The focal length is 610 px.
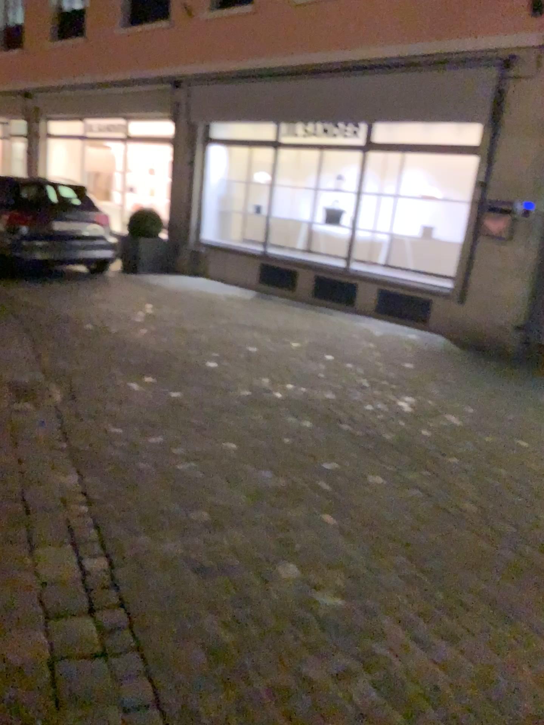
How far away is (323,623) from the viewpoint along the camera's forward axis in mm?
2055

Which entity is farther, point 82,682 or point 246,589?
point 246,589

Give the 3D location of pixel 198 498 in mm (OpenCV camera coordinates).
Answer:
(-340, 673, 2840)

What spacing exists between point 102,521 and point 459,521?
1.61 meters

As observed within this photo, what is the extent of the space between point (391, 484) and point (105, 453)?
1525mm

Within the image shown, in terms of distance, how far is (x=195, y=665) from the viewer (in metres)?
1.84

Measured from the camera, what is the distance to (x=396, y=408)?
4.39 m

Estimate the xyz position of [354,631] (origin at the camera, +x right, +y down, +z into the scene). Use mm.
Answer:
(277, 922, 2020)

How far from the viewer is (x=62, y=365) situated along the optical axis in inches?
185

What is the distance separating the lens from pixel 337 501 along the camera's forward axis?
2932 millimetres

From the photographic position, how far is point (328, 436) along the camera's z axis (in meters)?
3.76

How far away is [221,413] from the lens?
4.00 meters

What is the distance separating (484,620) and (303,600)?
0.64 m

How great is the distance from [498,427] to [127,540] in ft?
9.02

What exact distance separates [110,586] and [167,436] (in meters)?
1.45

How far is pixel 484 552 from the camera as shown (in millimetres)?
2564

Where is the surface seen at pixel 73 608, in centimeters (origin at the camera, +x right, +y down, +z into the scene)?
(-66, 85, 202)

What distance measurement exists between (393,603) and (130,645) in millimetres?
924

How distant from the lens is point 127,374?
4641mm
